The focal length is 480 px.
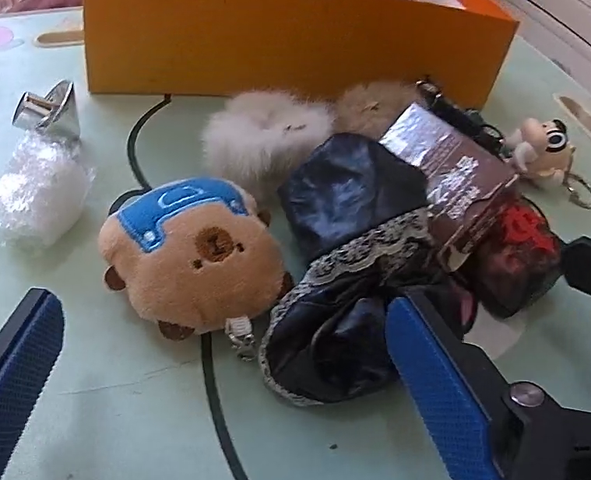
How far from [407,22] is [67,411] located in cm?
22.9

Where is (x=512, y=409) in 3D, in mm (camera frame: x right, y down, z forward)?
(39, 31, 75)

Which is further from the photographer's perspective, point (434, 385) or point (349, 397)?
point (349, 397)

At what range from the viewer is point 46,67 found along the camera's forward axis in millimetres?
233

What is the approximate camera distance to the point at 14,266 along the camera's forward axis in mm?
149

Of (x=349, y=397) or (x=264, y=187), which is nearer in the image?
(x=349, y=397)

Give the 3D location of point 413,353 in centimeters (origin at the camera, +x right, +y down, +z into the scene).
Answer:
(2.8, 2.7, 10.7)

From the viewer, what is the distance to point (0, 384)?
0.072 metres

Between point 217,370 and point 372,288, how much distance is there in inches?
2.10

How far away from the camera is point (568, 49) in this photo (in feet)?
2.952

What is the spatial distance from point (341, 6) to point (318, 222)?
127 millimetres

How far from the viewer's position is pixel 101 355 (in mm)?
138

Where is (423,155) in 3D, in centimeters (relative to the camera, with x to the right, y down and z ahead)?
(4.8, -3.0, 17.2)

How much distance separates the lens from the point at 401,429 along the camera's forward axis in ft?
0.468

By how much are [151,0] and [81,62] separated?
0.080 metres

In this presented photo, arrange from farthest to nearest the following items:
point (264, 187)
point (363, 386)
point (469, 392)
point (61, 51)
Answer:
point (61, 51), point (264, 187), point (363, 386), point (469, 392)

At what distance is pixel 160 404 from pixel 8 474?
5.1 centimetres

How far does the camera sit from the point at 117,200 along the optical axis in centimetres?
18.1

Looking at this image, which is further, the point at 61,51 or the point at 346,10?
the point at 61,51

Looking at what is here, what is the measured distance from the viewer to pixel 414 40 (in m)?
0.236

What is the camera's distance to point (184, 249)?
134mm

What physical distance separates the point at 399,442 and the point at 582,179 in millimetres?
217

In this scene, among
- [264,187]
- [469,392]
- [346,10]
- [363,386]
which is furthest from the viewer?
[346,10]
